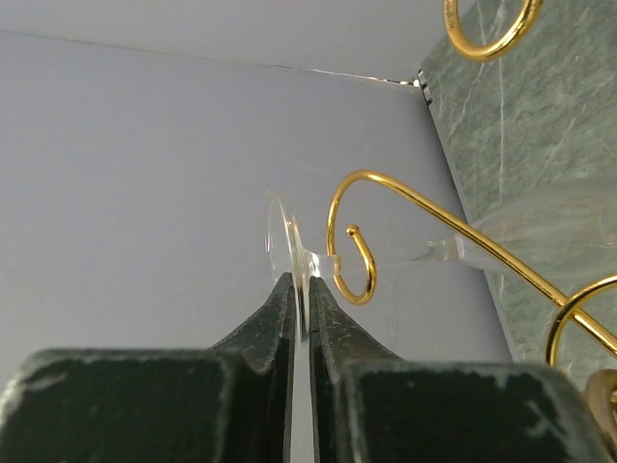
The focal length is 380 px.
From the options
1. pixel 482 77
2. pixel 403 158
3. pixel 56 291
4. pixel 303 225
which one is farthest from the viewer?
pixel 403 158

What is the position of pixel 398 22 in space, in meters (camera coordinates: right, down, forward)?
(0.121, -0.281, 0.498)

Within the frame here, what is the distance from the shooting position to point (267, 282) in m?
0.408

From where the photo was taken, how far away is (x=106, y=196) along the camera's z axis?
375mm

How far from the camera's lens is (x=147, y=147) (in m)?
0.409

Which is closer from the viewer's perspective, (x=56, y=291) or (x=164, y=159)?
(x=56, y=291)

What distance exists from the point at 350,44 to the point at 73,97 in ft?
1.149

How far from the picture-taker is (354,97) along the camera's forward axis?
1.838 feet

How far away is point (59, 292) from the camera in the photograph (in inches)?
13.02

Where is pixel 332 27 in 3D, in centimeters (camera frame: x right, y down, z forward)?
(3.2, -26.6, 48.2)

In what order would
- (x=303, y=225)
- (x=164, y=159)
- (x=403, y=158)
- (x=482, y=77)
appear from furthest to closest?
(x=403, y=158) > (x=482, y=77) > (x=303, y=225) > (x=164, y=159)

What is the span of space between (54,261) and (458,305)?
18.16 inches

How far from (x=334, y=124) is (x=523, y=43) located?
0.241 m

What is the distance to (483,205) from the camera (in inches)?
19.31

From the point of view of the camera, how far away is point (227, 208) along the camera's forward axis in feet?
1.376

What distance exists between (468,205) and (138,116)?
42.9 centimetres

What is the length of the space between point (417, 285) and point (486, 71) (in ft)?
0.935

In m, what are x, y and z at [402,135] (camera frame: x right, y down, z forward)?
(0.144, -0.149, 0.571)

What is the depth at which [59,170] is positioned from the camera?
0.366 m

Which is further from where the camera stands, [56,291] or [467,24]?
[467,24]

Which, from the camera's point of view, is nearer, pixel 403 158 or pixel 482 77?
pixel 482 77

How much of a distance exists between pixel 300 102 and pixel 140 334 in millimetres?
351

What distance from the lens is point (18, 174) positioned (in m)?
0.352
